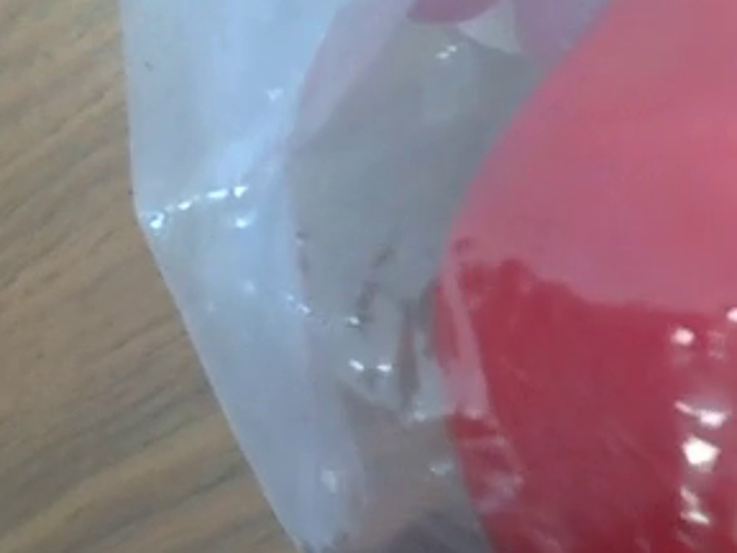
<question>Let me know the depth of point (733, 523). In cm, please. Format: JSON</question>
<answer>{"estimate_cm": 8.3}</answer>
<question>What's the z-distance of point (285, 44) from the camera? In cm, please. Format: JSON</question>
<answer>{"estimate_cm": 16.4}</answer>
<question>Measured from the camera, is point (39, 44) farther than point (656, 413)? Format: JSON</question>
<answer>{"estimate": true}</answer>
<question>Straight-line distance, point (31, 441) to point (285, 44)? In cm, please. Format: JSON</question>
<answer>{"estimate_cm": 8.7}</answer>
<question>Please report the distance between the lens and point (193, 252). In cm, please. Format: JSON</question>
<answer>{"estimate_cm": 17.3}</answer>
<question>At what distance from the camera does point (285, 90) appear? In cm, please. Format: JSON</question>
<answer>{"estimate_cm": 16.7}</answer>
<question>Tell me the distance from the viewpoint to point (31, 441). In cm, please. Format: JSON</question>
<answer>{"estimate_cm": 19.1}</answer>
